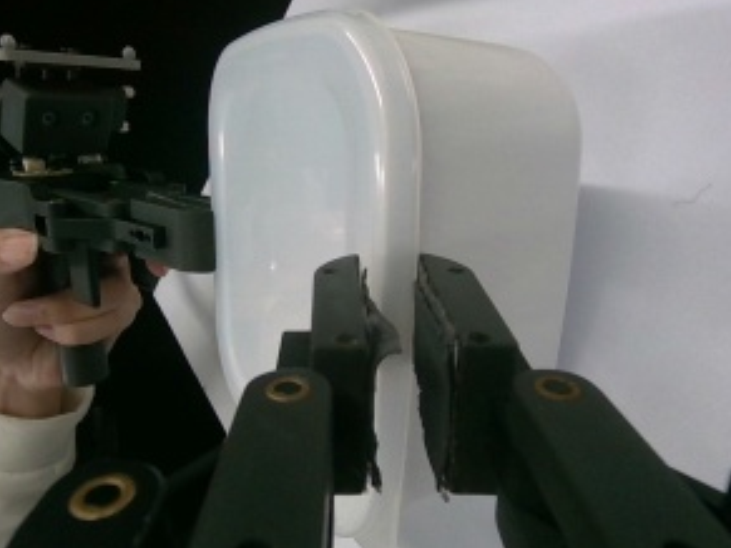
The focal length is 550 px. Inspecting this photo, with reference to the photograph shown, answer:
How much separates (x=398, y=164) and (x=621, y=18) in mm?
140

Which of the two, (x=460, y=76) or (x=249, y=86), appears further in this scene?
(x=249, y=86)

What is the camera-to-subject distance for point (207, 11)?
102.2 cm

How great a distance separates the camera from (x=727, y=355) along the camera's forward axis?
0.130 m

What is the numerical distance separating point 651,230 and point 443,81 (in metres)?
0.081

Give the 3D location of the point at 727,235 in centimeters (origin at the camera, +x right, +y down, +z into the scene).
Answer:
(9.0, -1.0, 13.9)

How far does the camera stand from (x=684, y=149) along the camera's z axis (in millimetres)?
155

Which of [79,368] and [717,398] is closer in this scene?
[717,398]

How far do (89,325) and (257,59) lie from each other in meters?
0.179

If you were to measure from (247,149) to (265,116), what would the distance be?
1.7 centimetres

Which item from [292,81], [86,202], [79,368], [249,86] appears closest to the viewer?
[292,81]

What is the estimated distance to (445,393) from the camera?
78mm

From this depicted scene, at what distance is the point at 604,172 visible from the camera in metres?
0.173

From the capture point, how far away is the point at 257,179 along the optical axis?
0.578 feet

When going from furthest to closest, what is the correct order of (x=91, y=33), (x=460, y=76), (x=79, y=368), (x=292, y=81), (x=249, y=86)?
(x=91, y=33) > (x=79, y=368) > (x=249, y=86) > (x=292, y=81) > (x=460, y=76)

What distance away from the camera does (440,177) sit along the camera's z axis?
0.109 metres

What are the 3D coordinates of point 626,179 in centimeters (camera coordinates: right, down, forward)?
(7.8, -2.8, 16.6)

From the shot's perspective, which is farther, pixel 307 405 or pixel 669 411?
pixel 669 411

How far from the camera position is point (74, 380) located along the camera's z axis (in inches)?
11.17

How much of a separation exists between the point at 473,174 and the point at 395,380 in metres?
0.046

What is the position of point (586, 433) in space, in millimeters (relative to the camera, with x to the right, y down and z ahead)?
(25, 18, 62)

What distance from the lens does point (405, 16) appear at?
31.1cm

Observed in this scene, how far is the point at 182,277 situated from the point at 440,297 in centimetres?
40.7
